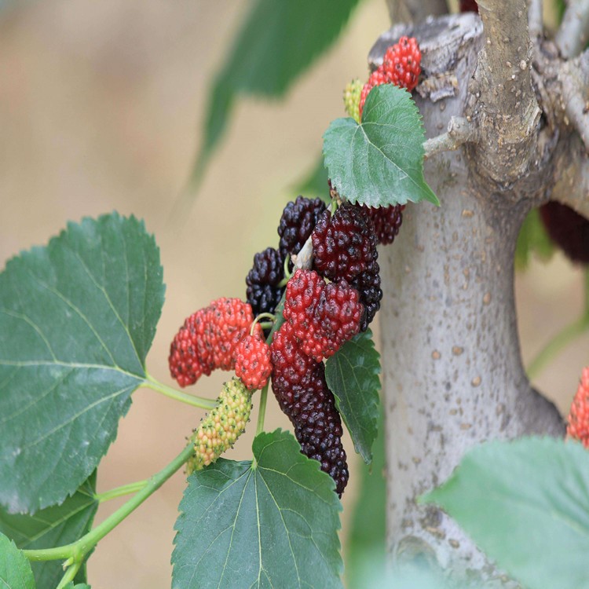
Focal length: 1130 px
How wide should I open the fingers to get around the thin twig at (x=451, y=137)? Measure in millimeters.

Measured across, the thin twig at (x=451, y=137) comes to 6 millimeters.

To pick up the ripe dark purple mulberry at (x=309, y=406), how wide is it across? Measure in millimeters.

A grasp on the ripe dark purple mulberry at (x=309, y=406) requires a jaw opening of about 11 millimeters.

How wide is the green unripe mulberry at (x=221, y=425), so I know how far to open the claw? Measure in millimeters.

The width across the green unripe mulberry at (x=221, y=425) works out to 8 millimeters.

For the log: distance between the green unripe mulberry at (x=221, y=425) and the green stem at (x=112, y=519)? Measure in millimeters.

A straight line from the green unripe mulberry at (x=221, y=425) to the green stem at (x=112, y=519) would be 32 millimeters long.

